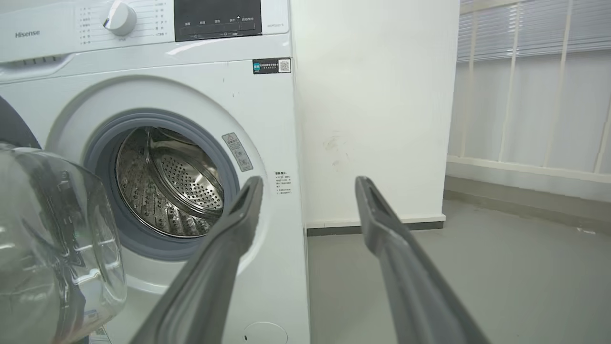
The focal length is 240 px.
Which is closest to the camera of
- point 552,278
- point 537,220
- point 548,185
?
point 552,278

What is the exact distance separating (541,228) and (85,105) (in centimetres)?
173.7

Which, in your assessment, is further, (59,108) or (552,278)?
(552,278)

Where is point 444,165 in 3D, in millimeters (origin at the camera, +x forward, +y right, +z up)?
(1062, 640, 26)

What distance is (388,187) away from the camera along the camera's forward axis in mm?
1094

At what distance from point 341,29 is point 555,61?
1123mm

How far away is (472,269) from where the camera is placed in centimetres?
88.5

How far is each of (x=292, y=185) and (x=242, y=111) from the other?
16.6 centimetres

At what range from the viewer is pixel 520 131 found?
1.301 m

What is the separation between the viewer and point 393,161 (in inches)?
41.64

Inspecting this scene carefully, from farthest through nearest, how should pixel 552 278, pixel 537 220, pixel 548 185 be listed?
pixel 548 185
pixel 537 220
pixel 552 278

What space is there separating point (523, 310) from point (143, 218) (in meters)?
1.156

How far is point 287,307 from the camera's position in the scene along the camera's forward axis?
1.844 ft

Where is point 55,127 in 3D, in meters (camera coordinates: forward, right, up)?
(0.454, -0.492, 0.086)

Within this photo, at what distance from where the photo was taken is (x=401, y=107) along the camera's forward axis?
0.988 m

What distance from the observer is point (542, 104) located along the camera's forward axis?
1194mm

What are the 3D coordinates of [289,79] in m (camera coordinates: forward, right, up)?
(0.413, -0.023, 0.159)

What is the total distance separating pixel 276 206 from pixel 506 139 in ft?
5.099

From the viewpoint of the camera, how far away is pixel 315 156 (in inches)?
41.49

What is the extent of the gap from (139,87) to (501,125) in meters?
1.735

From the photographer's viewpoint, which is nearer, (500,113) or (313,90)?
(313,90)

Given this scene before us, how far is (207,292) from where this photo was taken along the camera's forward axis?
66 millimetres

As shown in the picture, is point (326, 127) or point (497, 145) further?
point (497, 145)
